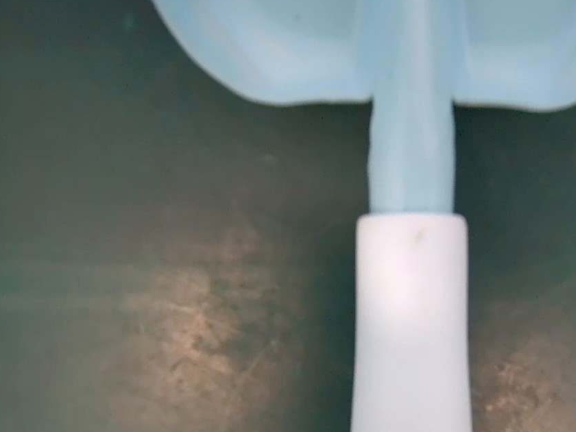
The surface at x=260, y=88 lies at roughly 8 cm from the camera.
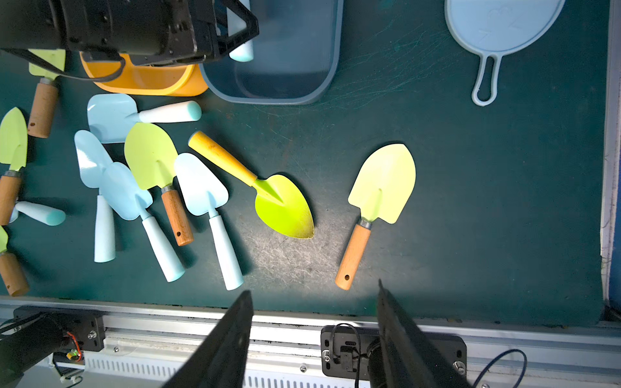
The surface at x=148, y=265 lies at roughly 38 cm from the camera.
